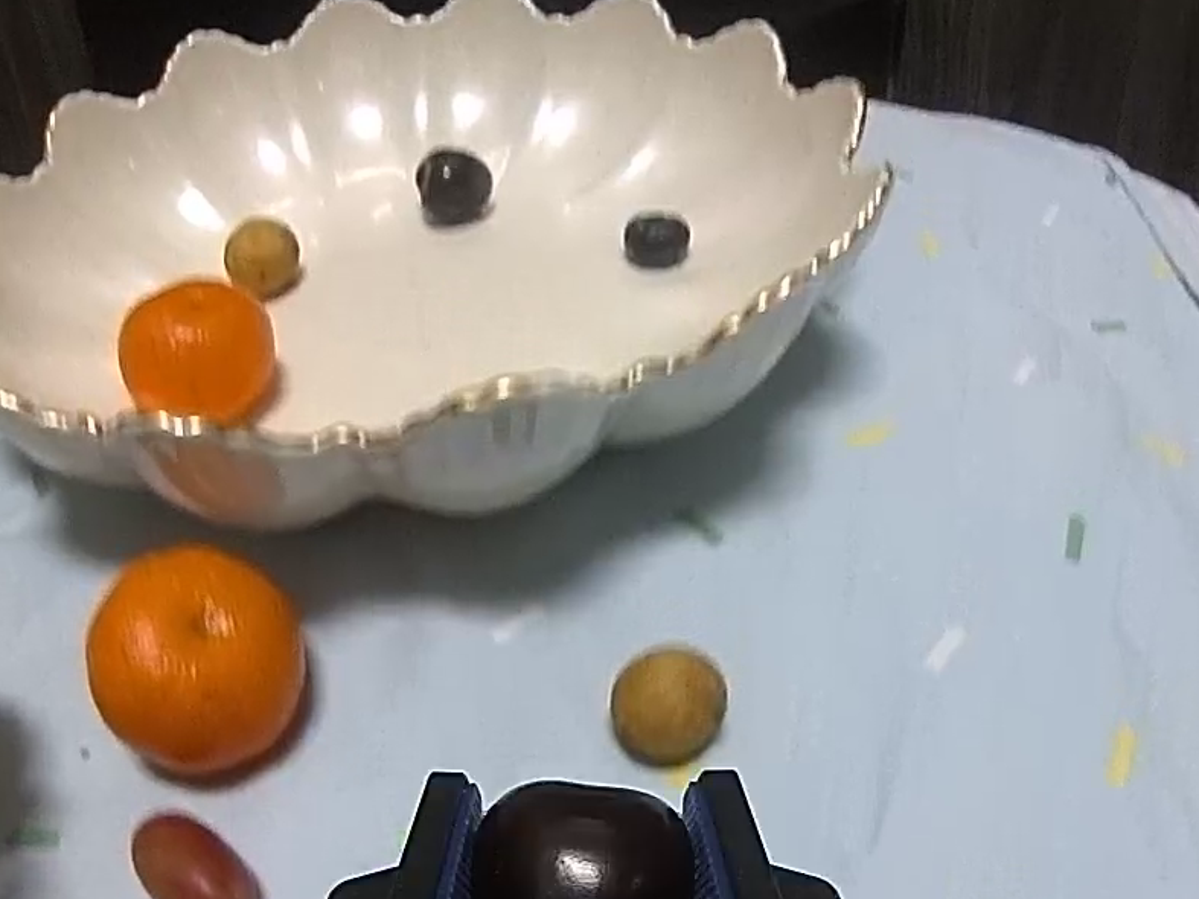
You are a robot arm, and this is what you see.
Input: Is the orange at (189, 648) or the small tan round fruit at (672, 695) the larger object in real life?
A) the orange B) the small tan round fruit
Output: A
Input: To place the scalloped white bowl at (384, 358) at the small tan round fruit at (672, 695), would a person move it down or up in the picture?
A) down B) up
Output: A
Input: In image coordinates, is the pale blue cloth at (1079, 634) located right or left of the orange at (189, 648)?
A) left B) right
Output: B
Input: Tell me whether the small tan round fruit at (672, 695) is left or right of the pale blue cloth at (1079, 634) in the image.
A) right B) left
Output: B
